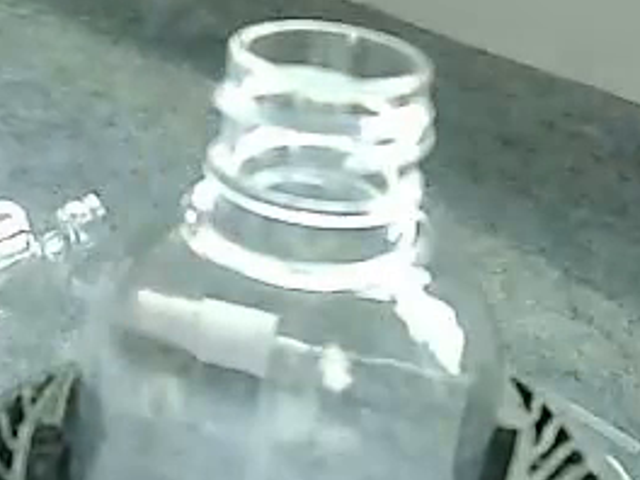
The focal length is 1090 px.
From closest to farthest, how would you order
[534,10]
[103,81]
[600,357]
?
[600,357] → [103,81] → [534,10]

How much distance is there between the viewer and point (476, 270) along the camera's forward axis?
0.358 meters

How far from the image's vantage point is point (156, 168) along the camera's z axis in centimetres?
36.5

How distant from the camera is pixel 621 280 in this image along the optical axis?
0.370m

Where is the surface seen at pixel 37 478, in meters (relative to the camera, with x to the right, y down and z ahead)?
(-0.027, 0.023, 0.106)

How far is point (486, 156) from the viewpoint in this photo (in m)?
0.415

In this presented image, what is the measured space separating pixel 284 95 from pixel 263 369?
0.025m

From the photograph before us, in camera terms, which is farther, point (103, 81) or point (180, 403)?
point (103, 81)

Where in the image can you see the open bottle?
(323, 124)

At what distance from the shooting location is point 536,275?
362 millimetres

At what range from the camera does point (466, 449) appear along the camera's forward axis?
111mm

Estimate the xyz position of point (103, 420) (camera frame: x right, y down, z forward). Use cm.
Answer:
(-2.2, 1.8, 10.9)

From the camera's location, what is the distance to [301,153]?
9.6 cm

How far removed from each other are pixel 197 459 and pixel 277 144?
0.031 meters

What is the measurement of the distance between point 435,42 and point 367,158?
401 millimetres

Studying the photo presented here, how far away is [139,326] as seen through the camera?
10.6cm

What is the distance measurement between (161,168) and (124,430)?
0.265 metres

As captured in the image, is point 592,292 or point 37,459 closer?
point 37,459
